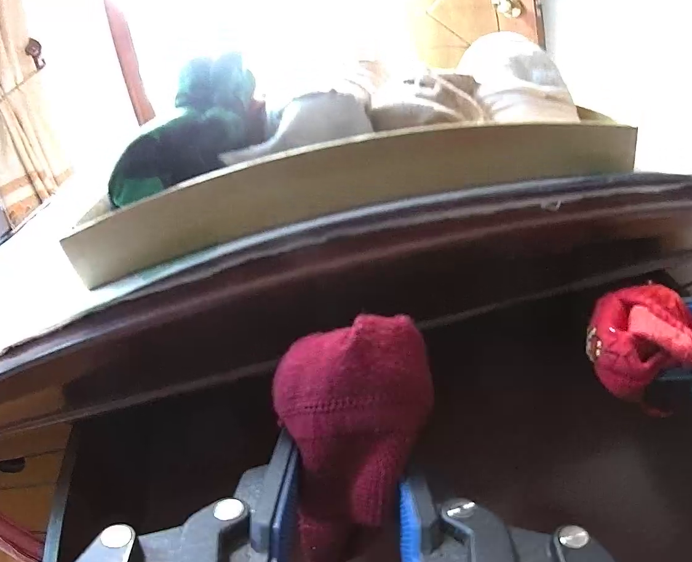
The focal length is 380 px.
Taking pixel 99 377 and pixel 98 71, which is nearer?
pixel 99 377

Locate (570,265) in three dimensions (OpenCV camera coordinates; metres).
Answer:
(0.121, -0.013, 0.181)

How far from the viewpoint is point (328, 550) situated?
8.9 cm

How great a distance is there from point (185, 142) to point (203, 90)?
48mm

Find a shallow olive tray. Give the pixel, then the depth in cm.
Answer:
(355, 181), 17.3 cm

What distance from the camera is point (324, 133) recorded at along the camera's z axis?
0.20 meters

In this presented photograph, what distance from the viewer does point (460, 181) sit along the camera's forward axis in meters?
0.18

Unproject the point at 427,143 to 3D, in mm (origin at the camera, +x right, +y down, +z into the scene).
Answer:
(37, -65, 167)

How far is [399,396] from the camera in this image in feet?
0.30

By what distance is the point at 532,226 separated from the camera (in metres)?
0.17

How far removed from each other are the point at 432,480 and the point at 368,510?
19mm

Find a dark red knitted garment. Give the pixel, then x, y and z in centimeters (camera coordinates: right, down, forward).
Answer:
(353, 409), at (0.2, 3.1, 8.8)

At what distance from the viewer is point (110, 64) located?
966mm

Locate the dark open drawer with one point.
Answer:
[509, 445]

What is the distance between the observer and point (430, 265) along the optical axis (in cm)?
16.8

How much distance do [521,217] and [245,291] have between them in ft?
0.43

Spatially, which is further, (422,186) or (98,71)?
(98,71)

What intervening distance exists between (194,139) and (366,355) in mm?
179

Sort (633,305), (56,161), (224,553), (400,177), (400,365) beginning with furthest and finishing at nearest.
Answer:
(56,161)
(400,177)
(633,305)
(400,365)
(224,553)

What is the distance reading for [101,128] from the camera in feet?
3.42

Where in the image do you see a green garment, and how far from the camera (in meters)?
[190,133], 0.202 meters
